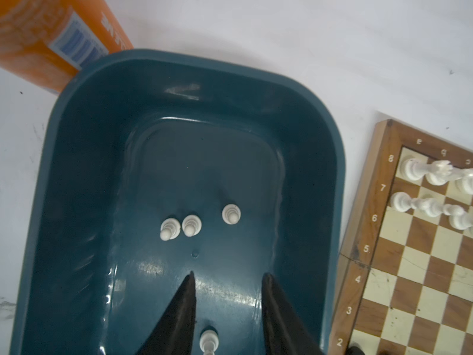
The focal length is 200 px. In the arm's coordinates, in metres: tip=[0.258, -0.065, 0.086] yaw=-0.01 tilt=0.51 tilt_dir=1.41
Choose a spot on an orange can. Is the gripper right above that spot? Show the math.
Orange can: pixel (42, 38)
Where the gripper would land: (220, 239)
Gap right in the picture ≈ -0.079 m
Gap up in the picture ≈ 0.104 m
Picture right, in the arm's axes = (cos(yaw), sin(yaw)) = (cos(-0.01), sin(-0.01)) = (1.000, -0.010)
Picture up, in the arm's axes = (-sin(yaw), cos(yaw)) = (0.010, 1.000)
Move = gap right × picture right + gap up × picture up = -0.079 × (1.000, -0.010) + 0.104 × (0.010, 1.000) = (-0.078, 0.105) m
Goal = tip + move = (0.258, -0.065) + (-0.078, 0.105) = (0.180, 0.040) m
Length of the move = √((-0.078)² + 0.105²) = 0.131 m
Lined up (within 0.02 m)? 0.131 ≥ 0.02, so no
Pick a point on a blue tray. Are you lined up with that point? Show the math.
Blue tray: pixel (176, 136)
Where the gripper would land: (220, 239)
Gap right in the picture ≈ -0.037 m
Gap up in the picture ≈ 0.083 m
Picture right, in the arm's axes = (cos(yaw), sin(yaw)) = (cos(-0.01), sin(-0.01)) = (1.000, -0.010)
Picture up, in the arm's axes = (-sin(yaw), cos(yaw)) = (0.010, 1.000)
Move = gap right × picture right + gap up × picture up = -0.037 × (1.000, -0.010) + 0.083 × (0.010, 1.000) = (-0.036, 0.083) m
Goal = tip + move = (0.258, -0.065) + (-0.036, 0.083) = (0.222, 0.018) m
Length of the move = √((-0.036)² + 0.083²) = 0.090 m
Lined up (within 0.02 m)? 0.090 ≥ 0.02, so no
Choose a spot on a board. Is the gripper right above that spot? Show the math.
Board: pixel (426, 285)
Where the gripper would land: (220, 239)
Gap right in the picture ≈ 0.179 m
Gap up in the picture ≈ -0.039 m
Picture right, in the arm's axes = (cos(yaw), sin(yaw)) = (cos(-0.01), sin(-0.01)) = (1.000, -0.010)
Picture up, in the arm's axes = (-sin(yaw), cos(yaw)) = (0.010, 1.000)
Move = gap right × picture right + gap up × picture up = 0.179 × (1.000, -0.010) + (-0.039) × (0.010, 1.000) = (0.179, -0.041) m
Goal = tip + move = (0.258, -0.065) + (0.179, -0.041) = (0.437, -0.106) m
Length of the move = √(0.179² + (-0.041)²) = 0.184 m
Lined up (within 0.02 m)? 0.184 ≥ 0.02, so no
